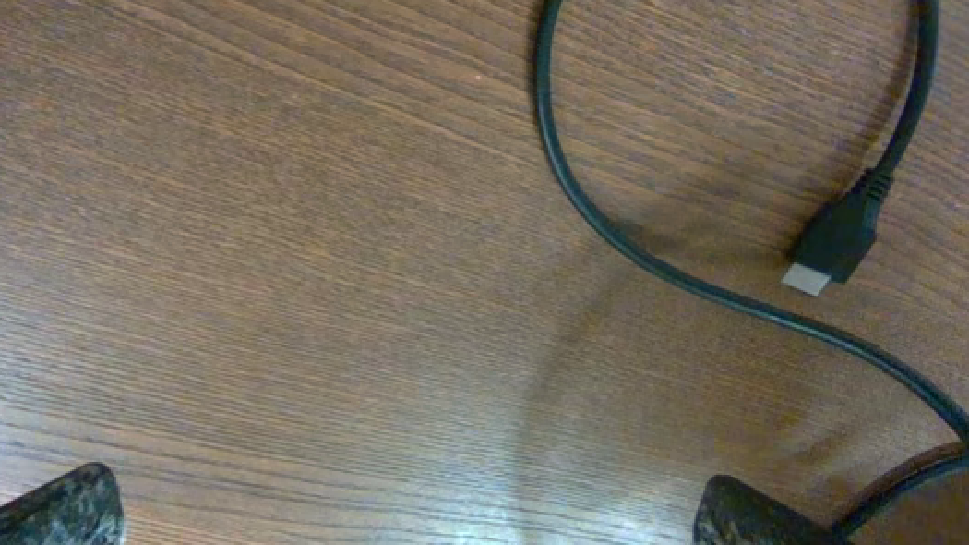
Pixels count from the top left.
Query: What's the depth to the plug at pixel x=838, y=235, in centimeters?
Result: Approximately 22.8cm.
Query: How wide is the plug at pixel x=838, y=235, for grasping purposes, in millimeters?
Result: Approximately 23mm.
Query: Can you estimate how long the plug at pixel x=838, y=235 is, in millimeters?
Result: Approximately 51mm.
